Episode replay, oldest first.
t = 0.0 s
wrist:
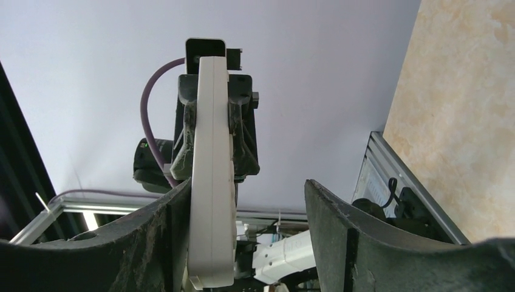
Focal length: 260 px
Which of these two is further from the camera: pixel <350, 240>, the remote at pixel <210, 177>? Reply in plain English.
Comparing pixel <350, 240> with the remote at pixel <210, 177>, the object at greater depth is the remote at pixel <210, 177>.
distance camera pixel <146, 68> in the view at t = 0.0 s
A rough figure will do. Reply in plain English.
The distance from the camera to pixel <146, 68> in the view at t = 0.0 s is 61 centimetres.
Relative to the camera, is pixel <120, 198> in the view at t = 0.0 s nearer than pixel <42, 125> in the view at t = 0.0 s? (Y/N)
N
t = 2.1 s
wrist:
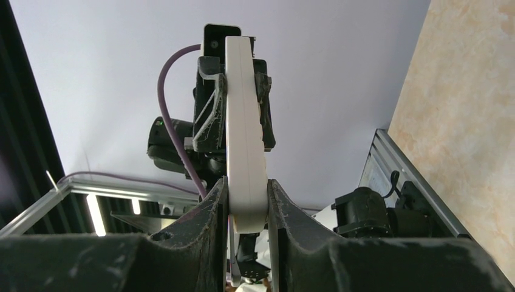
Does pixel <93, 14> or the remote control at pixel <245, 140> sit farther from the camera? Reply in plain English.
Comparing pixel <93, 14> with the remote control at pixel <245, 140>, the object at greater depth is pixel <93, 14>.
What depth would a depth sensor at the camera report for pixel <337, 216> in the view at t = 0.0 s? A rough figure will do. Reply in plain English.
The camera is separated from pixel <337, 216> in the view at t = 0.0 s by 9 centimetres.
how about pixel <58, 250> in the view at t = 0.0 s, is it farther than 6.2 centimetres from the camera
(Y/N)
N
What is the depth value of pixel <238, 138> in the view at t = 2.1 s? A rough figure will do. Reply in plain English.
Measured from the camera, pixel <238, 138> in the view at t = 2.1 s is 14 centimetres away.
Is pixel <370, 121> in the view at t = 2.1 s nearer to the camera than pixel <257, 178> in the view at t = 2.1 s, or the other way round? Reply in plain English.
From the camera's viewpoint, the closer of pixel <257, 178> in the view at t = 2.1 s and pixel <370, 121> in the view at t = 2.1 s is pixel <257, 178> in the view at t = 2.1 s.
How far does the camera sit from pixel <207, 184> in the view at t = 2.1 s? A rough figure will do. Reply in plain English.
Pixel <207, 184> in the view at t = 2.1 s is at a depth of 35 centimetres.
